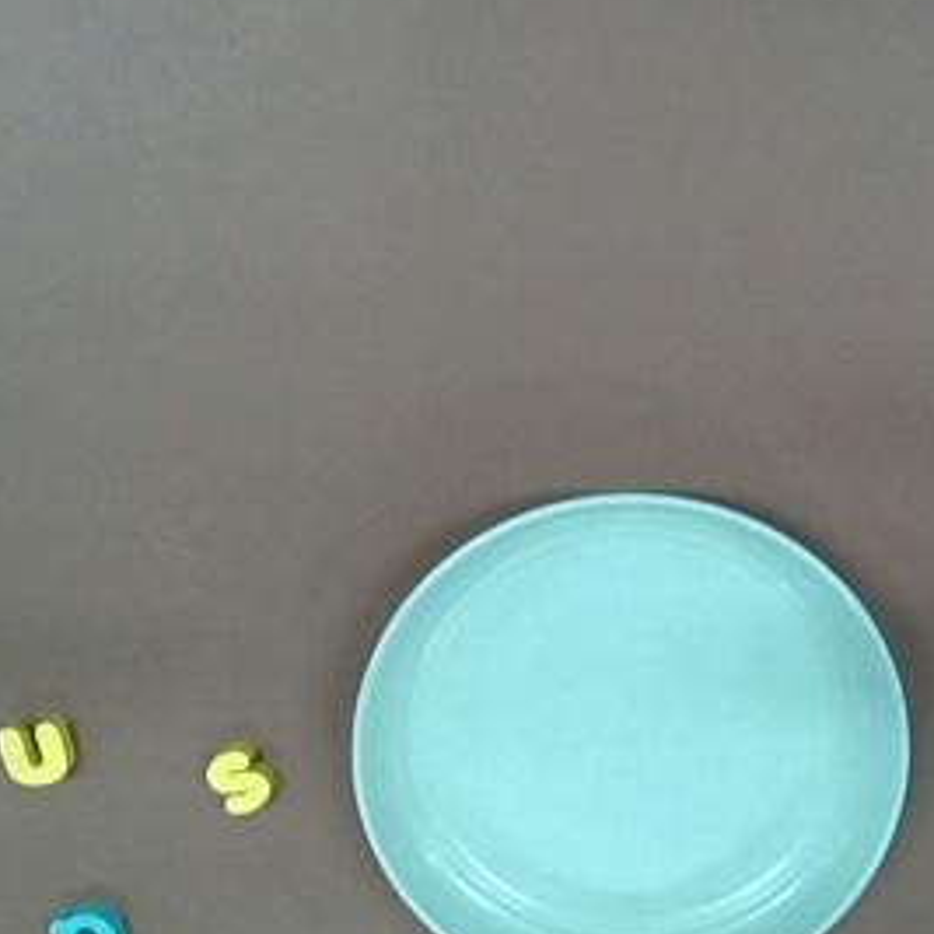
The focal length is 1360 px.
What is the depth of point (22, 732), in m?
0.495
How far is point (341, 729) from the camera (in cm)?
50.2
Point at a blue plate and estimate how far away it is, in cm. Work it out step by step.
Position in the image: (631, 715)
Endpoints: (355, 748), (907, 748)
Size in the image = 907 − 355 = 552 px
Physical size ≈ 19.5 cm
Depth = focal length × physical size ÷ size in the image = 1360 × 19.5 ÷ 552 = 48.0 cm
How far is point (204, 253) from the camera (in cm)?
45.4
